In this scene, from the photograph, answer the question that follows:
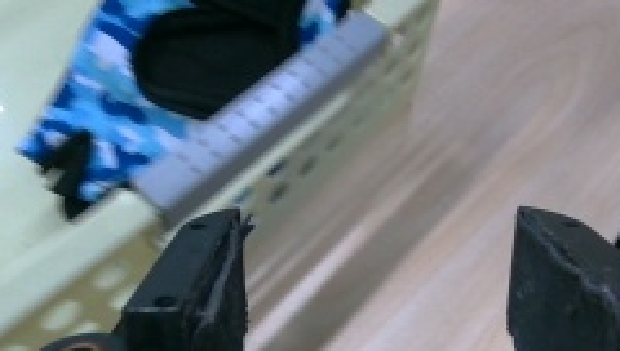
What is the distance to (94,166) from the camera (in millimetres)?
191

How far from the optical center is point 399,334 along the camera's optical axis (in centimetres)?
18.9

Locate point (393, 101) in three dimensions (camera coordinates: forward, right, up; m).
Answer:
(0.231, 0.035, 0.030)

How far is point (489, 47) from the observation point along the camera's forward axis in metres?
0.274

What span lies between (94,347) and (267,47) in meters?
0.128

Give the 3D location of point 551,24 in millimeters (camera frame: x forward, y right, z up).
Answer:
(283, 123, 76)

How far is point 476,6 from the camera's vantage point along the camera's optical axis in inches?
11.51

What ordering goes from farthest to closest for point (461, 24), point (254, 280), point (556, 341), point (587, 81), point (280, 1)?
point (461, 24) > point (587, 81) > point (254, 280) > point (280, 1) > point (556, 341)

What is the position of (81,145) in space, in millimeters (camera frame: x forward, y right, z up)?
(192, -76, 10)

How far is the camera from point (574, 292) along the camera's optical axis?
77 millimetres

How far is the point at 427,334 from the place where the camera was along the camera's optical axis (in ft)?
0.618

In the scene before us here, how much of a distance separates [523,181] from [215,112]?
0.127 meters

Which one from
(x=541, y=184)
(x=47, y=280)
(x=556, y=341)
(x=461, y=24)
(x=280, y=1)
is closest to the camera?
(x=556, y=341)

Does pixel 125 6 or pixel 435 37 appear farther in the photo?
pixel 435 37

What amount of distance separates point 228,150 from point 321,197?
0.096 m

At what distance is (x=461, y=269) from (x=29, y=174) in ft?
0.568

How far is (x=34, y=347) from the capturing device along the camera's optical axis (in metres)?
0.139

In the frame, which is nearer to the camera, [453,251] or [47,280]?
[47,280]

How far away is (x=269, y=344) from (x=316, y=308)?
0.020 m

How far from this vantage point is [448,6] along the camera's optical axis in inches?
11.52

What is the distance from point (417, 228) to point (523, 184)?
5.0 centimetres

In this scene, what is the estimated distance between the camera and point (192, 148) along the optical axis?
0.131 metres

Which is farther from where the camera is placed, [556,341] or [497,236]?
[497,236]
